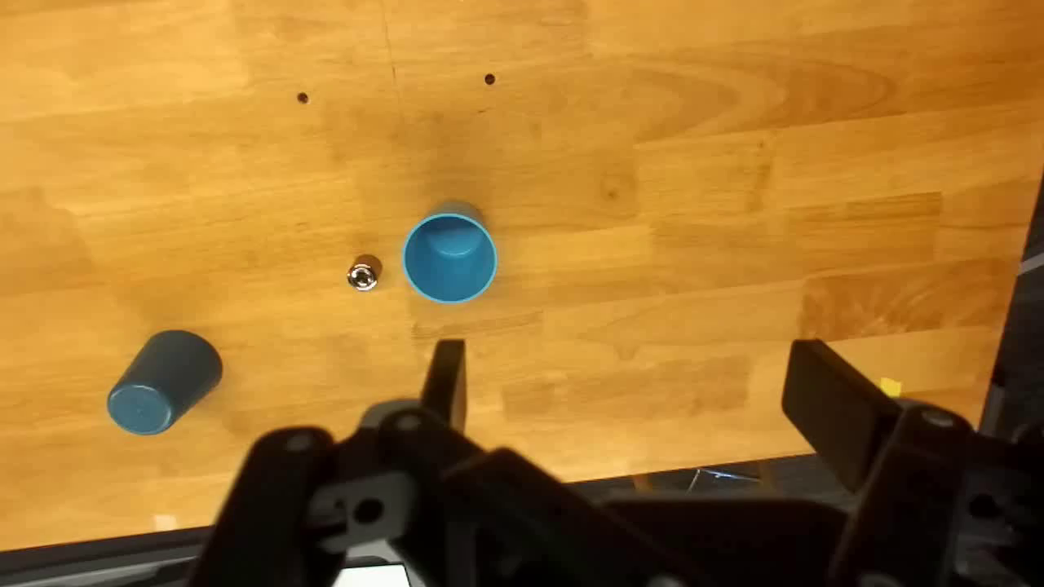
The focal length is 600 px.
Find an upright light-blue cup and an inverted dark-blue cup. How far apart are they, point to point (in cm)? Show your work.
Upright light-blue cup: pixel (450, 260), depth ≈ 55.4 cm
Inverted dark-blue cup: pixel (165, 381), depth ≈ 53.1 cm
Offset in the image plane ≈ 27.3 cm
Depth offset = 55.4 - 53.1 = 2.3 cm
Straight-line distance = √(offset in the image plane² + depth offset²) = √(27.3² + 2.3²) = 27.4 cm
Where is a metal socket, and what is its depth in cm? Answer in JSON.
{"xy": [364, 273], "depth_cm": 55.0}
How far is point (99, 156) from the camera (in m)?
0.523
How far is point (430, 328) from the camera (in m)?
0.604
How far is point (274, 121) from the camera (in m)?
0.516
